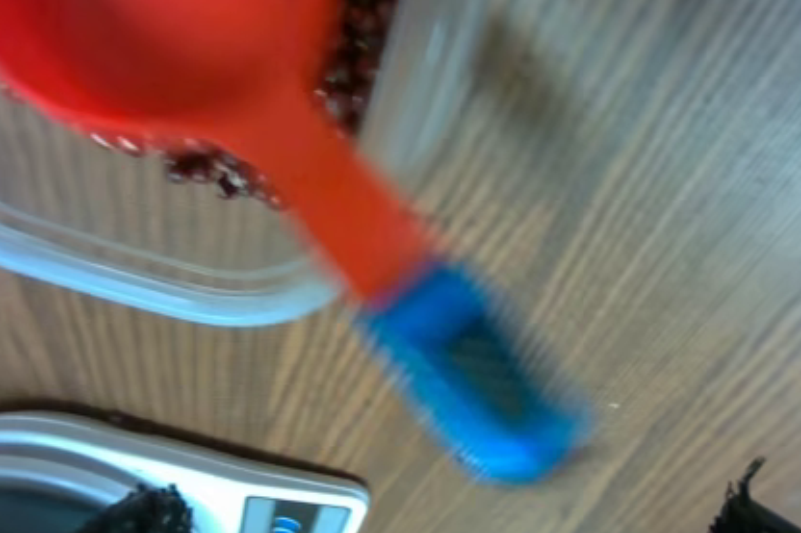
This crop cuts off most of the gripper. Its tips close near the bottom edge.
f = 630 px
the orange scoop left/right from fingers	5.6 cm to the left.
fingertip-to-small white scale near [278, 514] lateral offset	9.5 cm to the left.
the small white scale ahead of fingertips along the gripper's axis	17.9 cm.
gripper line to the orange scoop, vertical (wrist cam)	6.5 cm up.
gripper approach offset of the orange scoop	5.5 cm.
